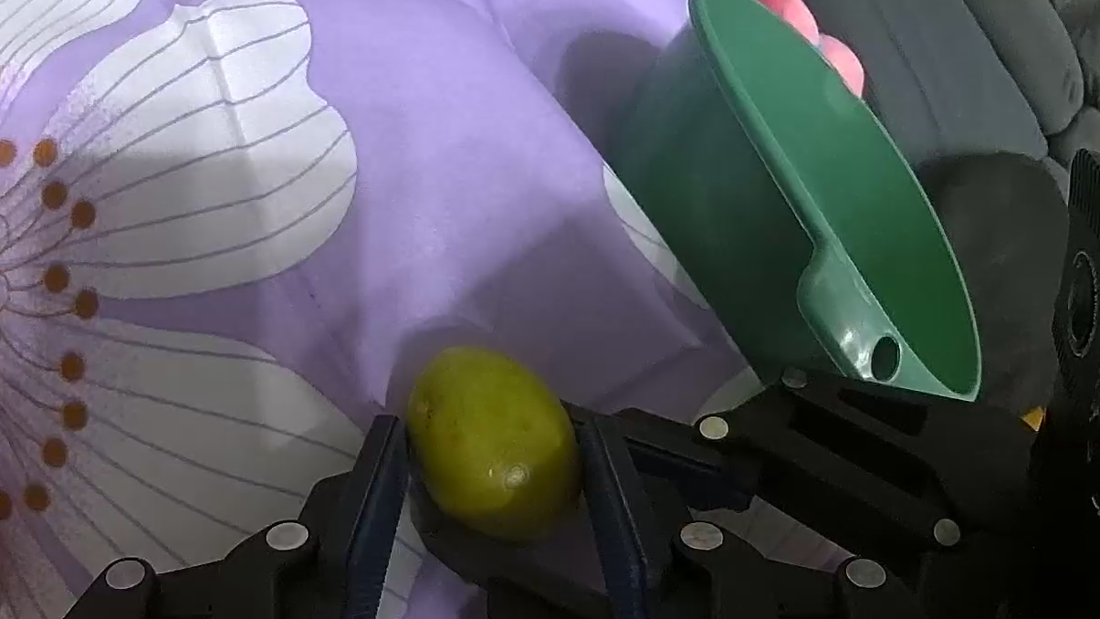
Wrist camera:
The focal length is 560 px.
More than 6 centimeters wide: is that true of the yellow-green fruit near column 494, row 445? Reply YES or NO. NO
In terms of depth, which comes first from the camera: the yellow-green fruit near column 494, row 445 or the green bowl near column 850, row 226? the yellow-green fruit
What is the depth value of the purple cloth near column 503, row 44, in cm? about 17.3 centimeters
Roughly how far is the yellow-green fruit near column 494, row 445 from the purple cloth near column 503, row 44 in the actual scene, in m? about 0.129 meters
